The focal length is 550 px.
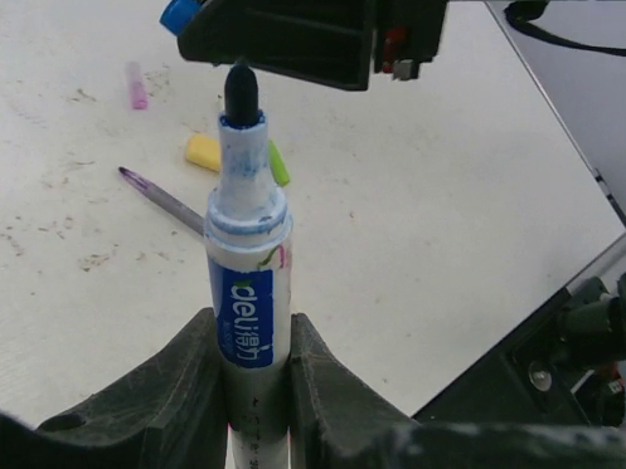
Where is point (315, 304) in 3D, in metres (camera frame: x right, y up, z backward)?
(0.001, -0.059, -0.451)

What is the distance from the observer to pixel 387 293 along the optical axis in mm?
495

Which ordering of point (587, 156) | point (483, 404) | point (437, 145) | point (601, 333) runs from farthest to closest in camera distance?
point (587, 156) → point (437, 145) → point (601, 333) → point (483, 404)

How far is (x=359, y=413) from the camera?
79 mm

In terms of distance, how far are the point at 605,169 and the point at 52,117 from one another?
2.415 feet

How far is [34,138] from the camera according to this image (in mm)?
381

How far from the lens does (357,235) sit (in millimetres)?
502

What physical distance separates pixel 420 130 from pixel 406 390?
28.1 cm

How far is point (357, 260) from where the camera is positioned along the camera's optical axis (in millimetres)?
492

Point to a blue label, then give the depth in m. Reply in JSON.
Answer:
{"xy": [246, 318], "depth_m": 0.093}

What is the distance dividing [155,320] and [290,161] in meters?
0.193

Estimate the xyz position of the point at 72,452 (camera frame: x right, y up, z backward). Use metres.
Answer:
(-0.019, -0.017, -0.040)

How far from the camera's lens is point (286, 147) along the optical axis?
19.55 inches

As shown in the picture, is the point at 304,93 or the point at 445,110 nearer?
the point at 304,93

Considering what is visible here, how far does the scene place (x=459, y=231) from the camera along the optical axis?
1.884 ft

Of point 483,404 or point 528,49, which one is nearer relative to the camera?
point 483,404

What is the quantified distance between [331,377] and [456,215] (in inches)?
20.11

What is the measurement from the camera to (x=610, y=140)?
0.789 m
